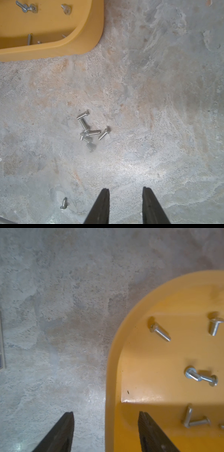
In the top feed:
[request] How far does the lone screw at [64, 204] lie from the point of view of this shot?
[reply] About 26.9cm from the camera.
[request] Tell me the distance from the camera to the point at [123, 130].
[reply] Approximately 21.9cm.
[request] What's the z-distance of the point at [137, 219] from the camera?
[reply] Depth: 22.2cm.
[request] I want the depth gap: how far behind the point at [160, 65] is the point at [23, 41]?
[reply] Roughly 7.2cm farther from the camera.
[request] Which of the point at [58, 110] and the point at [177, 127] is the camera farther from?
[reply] The point at [58, 110] is the more distant one.
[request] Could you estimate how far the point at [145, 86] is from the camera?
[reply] The depth is 20.2cm.
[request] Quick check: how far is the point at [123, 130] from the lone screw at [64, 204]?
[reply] Roughly 18.5cm in a straight line.
